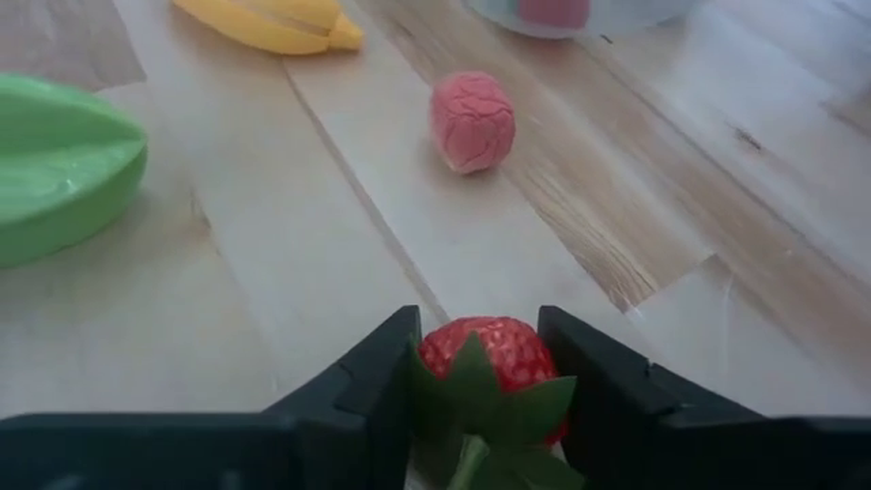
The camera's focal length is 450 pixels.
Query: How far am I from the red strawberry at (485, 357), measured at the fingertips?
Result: The red strawberry at (485, 357) sits 0.029 m from the gripper's fingertips.
